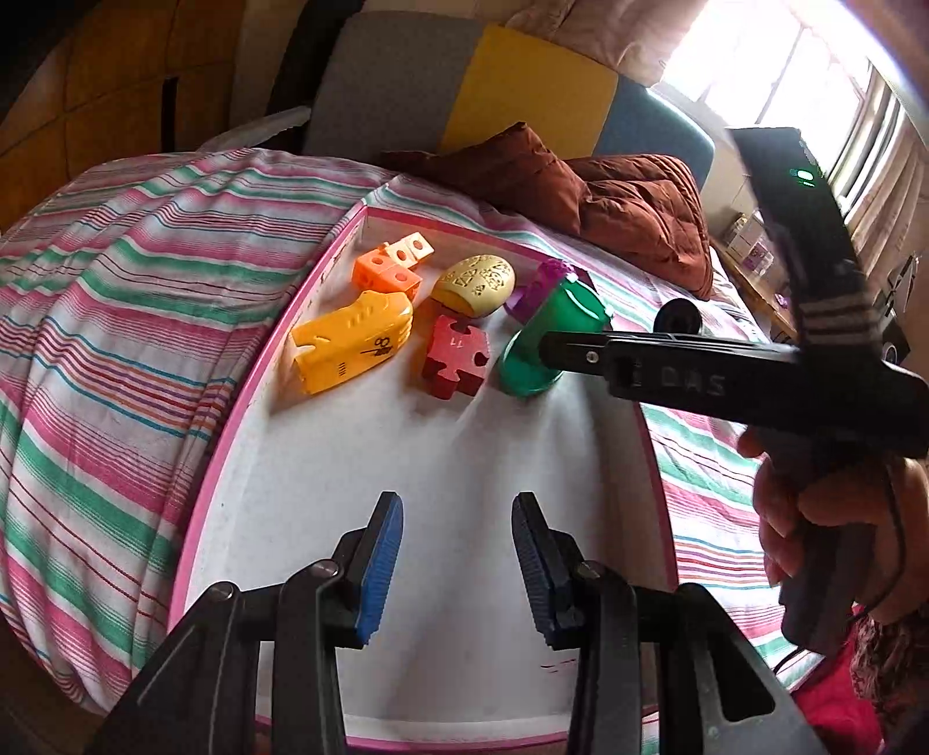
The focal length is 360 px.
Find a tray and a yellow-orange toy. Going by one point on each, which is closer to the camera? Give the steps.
Tray: pixel (456, 669), depth ≈ 10.8 cm
Yellow-orange toy: pixel (363, 334), depth ≈ 16.0 cm
Depths: 10.8 < 16.0
Closer: tray
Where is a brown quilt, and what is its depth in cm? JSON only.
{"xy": [633, 205], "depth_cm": 39.1}
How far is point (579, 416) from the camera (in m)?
0.203
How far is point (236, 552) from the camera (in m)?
0.110
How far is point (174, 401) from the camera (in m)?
0.140
